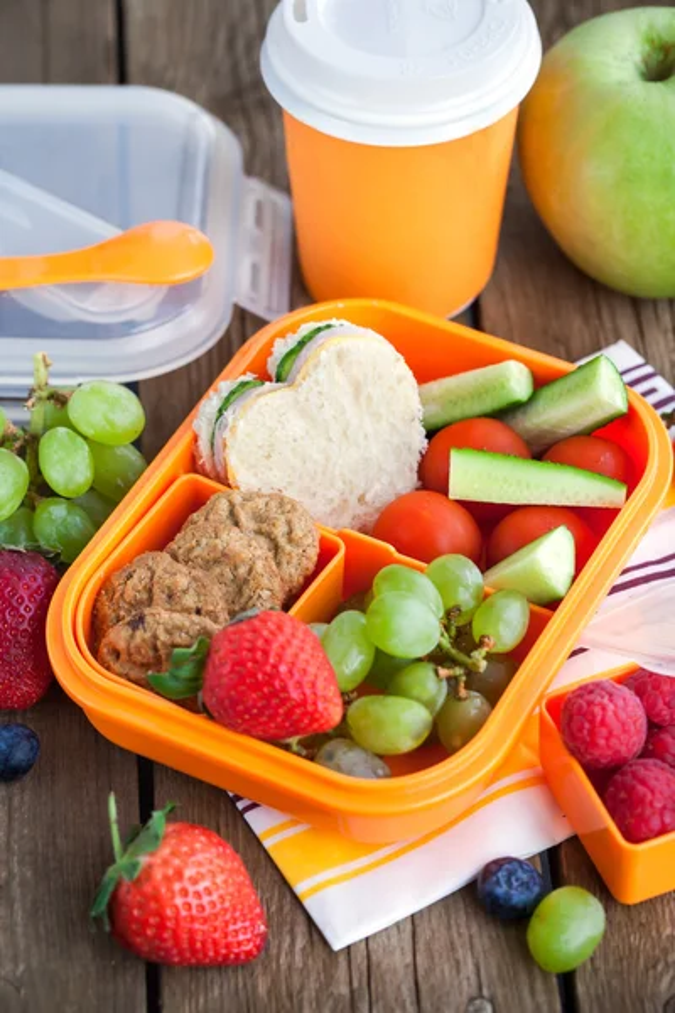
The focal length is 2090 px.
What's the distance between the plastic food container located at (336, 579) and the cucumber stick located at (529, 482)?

66 mm

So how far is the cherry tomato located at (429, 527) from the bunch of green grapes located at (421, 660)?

48 mm

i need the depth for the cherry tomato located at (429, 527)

601 mm

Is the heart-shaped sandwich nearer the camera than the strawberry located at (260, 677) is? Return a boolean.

false

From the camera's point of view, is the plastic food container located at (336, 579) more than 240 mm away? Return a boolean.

true

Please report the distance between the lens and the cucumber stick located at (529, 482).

610 mm

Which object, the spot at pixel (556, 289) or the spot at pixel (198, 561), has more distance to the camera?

the spot at pixel (556, 289)

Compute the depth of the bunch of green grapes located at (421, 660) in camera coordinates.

570 mm

